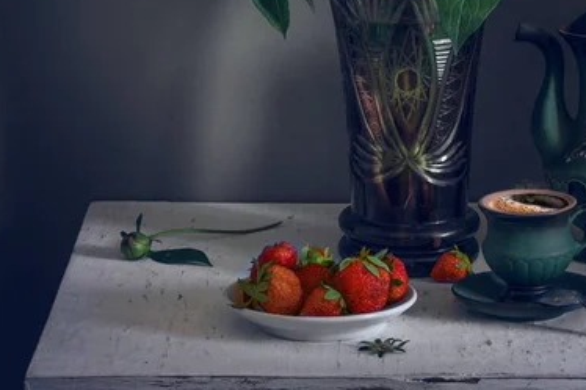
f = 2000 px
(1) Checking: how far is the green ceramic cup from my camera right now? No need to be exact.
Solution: The distance between the lens and the green ceramic cup is 1.4 meters.
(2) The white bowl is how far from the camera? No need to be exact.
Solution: Looking through the camera, the white bowl is about 1.4 meters away.
